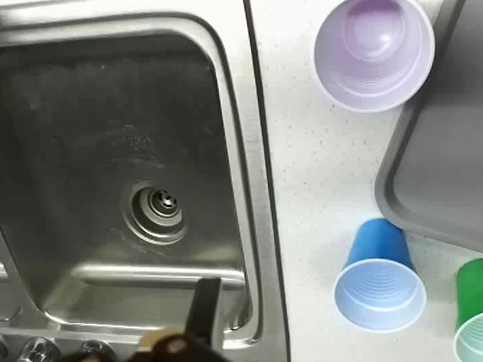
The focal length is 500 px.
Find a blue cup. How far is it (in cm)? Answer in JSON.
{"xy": [381, 297], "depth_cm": 54.8}
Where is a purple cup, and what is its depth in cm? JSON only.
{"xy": [375, 36], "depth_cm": 48.0}
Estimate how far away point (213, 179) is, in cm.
75.0
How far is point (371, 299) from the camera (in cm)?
54.9
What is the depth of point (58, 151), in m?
0.77
